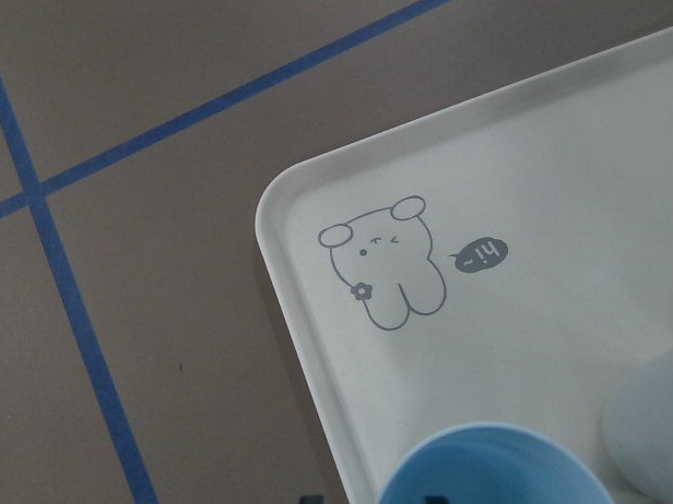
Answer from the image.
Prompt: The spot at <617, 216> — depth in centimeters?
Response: ~26.3cm.

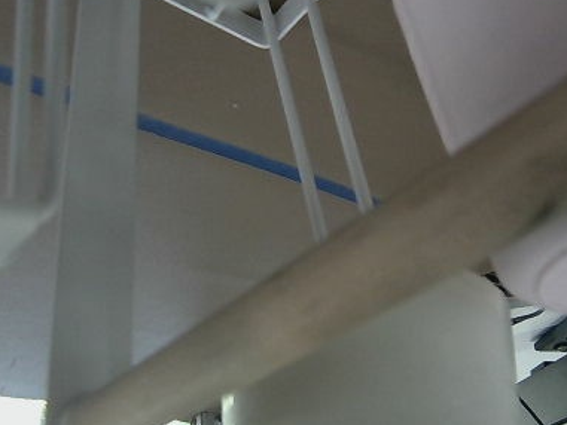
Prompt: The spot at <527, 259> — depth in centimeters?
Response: ~12.4cm.

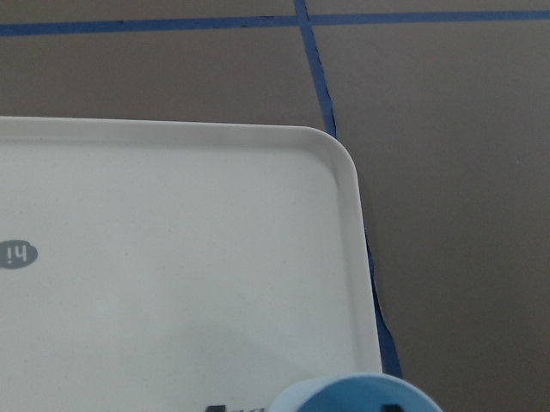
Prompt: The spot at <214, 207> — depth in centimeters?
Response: ~25.0cm.

